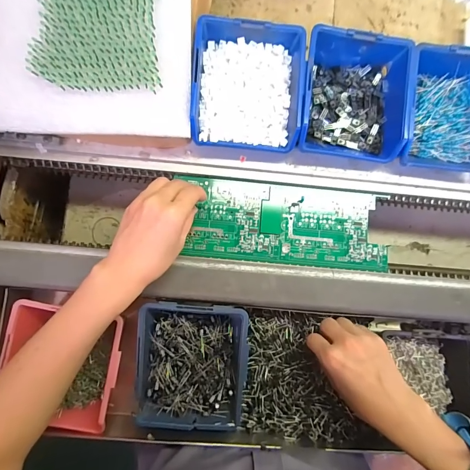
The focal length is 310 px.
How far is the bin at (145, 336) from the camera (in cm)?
35.8
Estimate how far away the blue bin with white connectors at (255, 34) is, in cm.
34.8
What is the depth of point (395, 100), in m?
0.33
